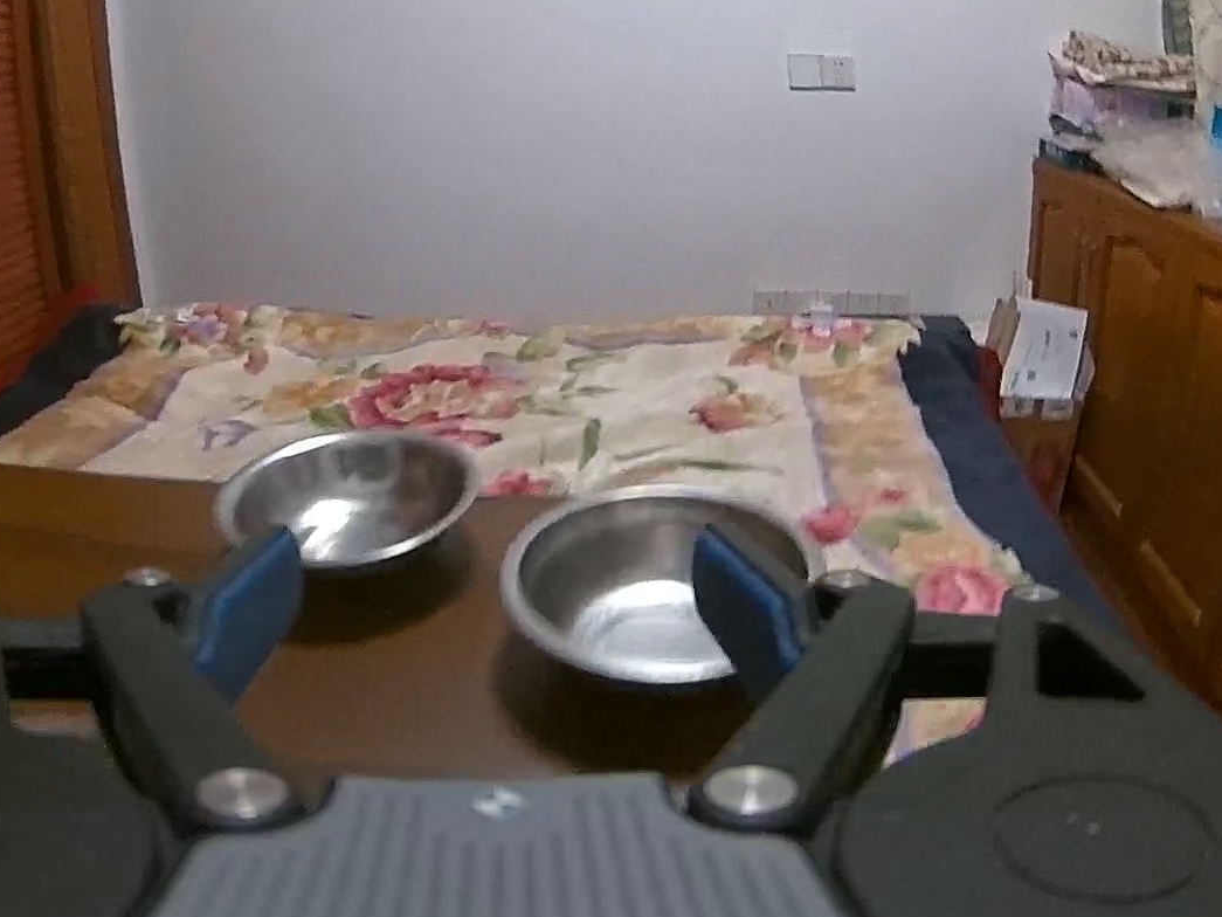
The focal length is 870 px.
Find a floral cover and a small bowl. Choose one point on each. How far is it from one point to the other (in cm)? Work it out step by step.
Floral cover: at (786, 415), depth: about 111.4 cm
Small bowl: at (364, 500), depth: about 43.5 cm
Difference across the image: about 44.8 cm
Depth difference = 111.4 - 43.5 = 67.9 cm
Straight-line distance = sqrt(difference across the image^2 + depth difference^2) = sqrt(44.8^2 + 67.9^2) = 81.3 cm
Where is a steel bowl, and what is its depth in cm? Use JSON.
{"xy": [598, 579], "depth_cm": 36.5}
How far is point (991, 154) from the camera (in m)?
1.84
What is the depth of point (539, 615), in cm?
32.7
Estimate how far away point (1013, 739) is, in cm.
5.4
